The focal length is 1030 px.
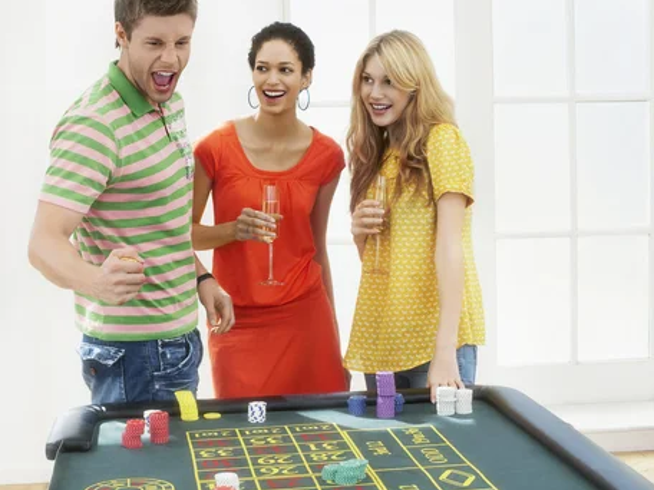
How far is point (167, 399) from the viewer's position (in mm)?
2405

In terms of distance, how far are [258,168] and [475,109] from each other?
5.73 ft

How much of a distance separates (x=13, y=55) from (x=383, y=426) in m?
2.60

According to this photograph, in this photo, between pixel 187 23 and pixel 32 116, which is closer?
pixel 187 23

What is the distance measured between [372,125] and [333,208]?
162 centimetres

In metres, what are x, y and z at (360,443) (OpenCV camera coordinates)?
(0.07, 0.39, 2.00)

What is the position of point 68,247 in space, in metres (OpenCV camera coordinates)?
(-0.53, 0.00, 2.08)

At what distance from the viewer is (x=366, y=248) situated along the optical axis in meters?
2.76

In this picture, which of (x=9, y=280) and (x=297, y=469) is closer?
(x=297, y=469)

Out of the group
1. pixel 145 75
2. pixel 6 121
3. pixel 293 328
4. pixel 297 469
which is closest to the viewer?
pixel 297 469

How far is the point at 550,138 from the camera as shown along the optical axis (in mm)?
4537

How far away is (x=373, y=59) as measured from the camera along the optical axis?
2.73 m

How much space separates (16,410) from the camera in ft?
13.6

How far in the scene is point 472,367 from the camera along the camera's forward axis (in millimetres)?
2704

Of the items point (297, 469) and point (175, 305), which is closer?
point (297, 469)

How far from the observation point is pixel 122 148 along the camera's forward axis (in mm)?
2252

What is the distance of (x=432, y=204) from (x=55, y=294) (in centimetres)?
202

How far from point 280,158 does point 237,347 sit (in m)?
0.55

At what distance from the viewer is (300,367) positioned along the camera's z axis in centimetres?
293

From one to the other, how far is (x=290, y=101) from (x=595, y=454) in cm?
141

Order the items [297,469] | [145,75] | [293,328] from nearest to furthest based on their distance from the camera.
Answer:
[297,469] → [145,75] → [293,328]

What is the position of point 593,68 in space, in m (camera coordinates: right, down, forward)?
(1.17, -0.78, 4.57)

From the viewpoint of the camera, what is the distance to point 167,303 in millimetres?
2396
